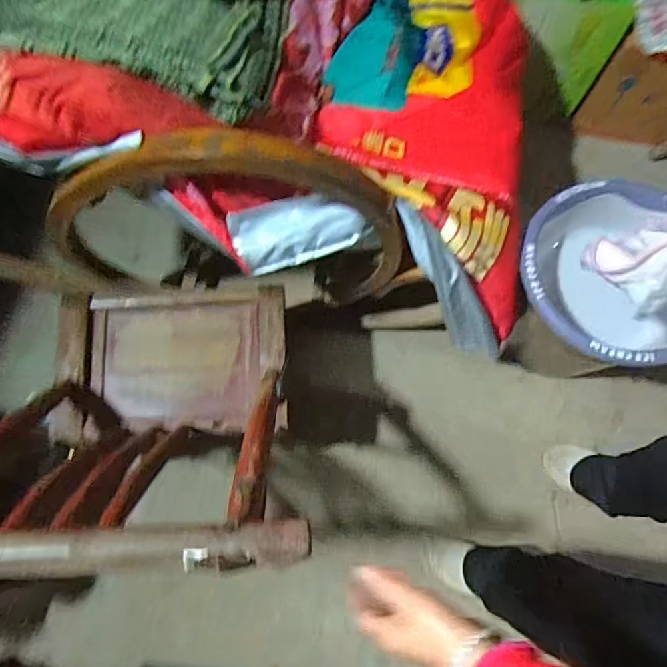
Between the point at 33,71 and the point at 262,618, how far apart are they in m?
0.996

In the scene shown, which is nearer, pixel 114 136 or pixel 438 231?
pixel 114 136

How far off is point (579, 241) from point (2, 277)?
1188 millimetres

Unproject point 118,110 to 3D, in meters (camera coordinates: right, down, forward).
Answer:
(-0.273, -0.285, 0.615)

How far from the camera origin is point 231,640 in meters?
0.953

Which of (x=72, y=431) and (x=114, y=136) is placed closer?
(x=114, y=136)

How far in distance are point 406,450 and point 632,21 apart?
1008 mm

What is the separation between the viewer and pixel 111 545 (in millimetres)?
414

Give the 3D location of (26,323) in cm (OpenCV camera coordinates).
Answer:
(-71.2, -2.4, 112.4)

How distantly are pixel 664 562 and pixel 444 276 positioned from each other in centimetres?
72.3

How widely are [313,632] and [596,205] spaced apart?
985mm

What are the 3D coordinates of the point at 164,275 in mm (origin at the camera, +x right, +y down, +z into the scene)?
(-406, -140, 1159)

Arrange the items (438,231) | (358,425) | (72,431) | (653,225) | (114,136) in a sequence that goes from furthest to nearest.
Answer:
(358,425), (653,225), (72,431), (438,231), (114,136)

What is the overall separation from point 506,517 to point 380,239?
652mm

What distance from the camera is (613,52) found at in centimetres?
104.1

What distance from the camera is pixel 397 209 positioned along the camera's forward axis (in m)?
0.694

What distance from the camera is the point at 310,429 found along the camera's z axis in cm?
108.5

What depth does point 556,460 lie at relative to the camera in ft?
3.207

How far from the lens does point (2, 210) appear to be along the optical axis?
0.995 metres

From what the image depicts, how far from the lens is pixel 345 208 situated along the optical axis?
0.673 metres

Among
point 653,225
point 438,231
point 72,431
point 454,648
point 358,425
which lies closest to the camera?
point 454,648

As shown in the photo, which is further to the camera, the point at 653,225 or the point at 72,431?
the point at 653,225

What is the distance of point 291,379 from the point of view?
3.519 ft
